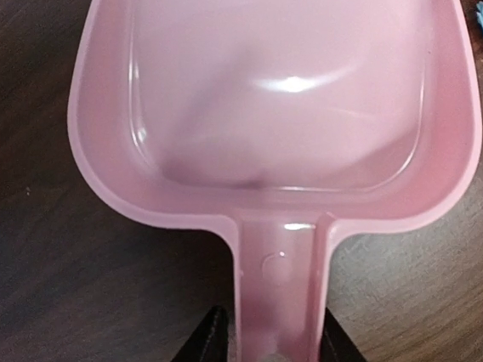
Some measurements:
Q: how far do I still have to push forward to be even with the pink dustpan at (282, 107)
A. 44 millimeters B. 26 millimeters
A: A.
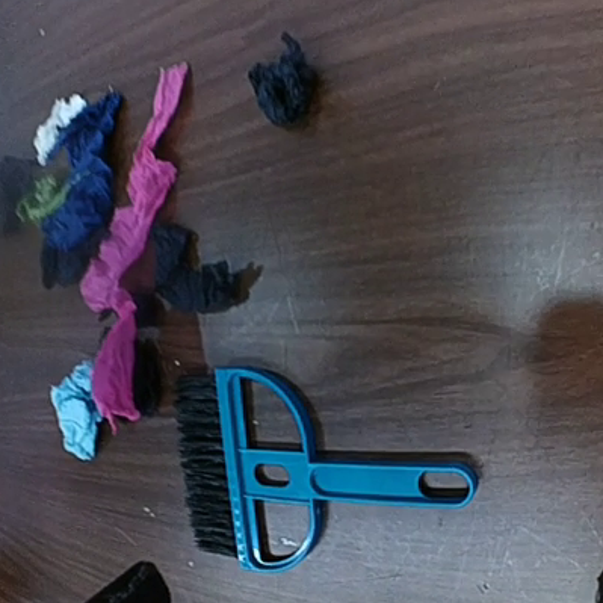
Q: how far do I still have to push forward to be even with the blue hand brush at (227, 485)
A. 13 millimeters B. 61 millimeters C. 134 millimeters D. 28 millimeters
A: C.
